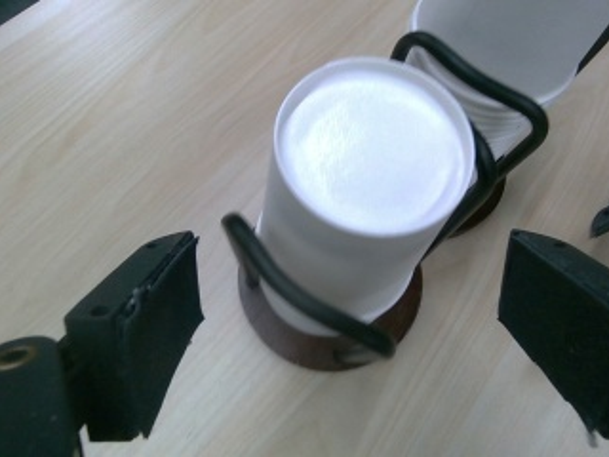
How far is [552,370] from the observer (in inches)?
3.13

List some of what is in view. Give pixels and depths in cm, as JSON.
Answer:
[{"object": "top cup", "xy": [368, 179], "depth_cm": 11.3}]

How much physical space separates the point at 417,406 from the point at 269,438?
83 mm

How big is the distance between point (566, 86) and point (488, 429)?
0.180 m

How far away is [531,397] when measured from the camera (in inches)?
9.18

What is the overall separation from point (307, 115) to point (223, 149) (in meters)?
0.168

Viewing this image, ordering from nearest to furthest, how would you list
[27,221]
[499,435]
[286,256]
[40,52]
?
[286,256] → [499,435] → [27,221] → [40,52]

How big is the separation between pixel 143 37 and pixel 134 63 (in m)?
0.025

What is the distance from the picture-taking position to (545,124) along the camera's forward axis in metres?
0.152

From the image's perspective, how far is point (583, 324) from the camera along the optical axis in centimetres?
7.1

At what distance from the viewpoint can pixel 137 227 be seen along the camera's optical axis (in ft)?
0.834

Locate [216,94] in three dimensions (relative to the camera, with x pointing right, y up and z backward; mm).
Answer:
(-62, 94, -291)

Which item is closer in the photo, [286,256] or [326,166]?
[326,166]

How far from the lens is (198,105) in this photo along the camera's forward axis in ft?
0.942

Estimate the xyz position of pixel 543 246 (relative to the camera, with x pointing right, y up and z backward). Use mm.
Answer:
(50, -4, -85)

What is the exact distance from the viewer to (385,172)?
0.114m

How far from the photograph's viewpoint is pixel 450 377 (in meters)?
0.234

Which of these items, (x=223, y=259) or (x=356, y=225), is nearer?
(x=356, y=225)
